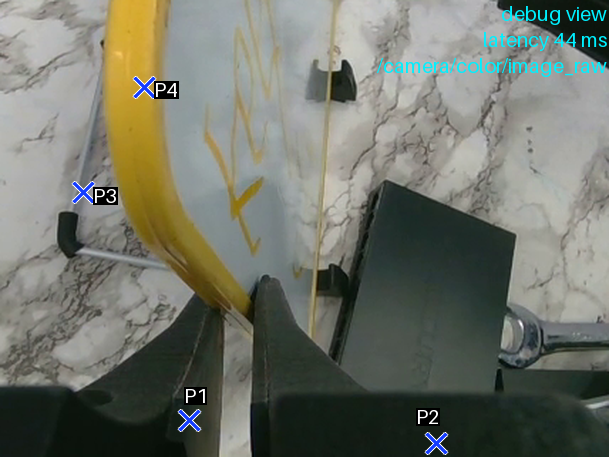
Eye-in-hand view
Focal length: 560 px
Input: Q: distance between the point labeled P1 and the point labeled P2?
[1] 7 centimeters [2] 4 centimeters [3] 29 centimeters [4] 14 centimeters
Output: [2]
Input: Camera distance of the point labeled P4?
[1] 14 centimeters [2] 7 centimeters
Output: [2]
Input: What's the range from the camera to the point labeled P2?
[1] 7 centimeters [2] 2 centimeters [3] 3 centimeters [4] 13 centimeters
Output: [3]
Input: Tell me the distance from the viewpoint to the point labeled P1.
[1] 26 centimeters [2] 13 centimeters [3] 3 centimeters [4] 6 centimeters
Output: [4]
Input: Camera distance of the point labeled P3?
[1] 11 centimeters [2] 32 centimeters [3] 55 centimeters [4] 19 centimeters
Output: [2]
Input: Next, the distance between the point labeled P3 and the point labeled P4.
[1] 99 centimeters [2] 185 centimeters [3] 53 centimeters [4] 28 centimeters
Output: [4]
